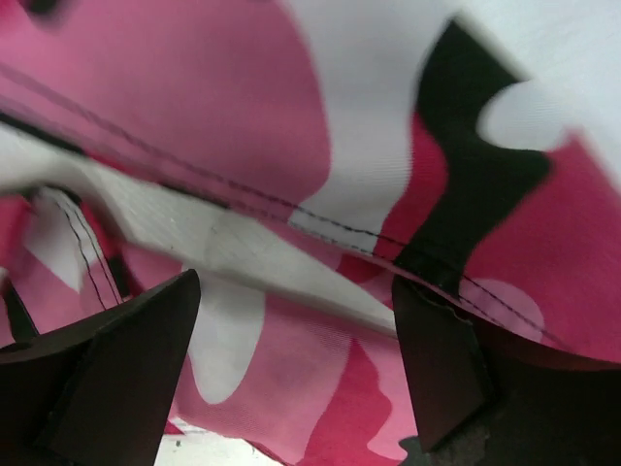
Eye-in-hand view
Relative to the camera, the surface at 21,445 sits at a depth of 6 cm.
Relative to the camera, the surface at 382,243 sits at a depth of 14 cm.
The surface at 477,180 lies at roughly 13 cm from the camera.
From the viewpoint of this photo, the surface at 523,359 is 7 cm away.
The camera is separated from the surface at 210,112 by 12 cm.
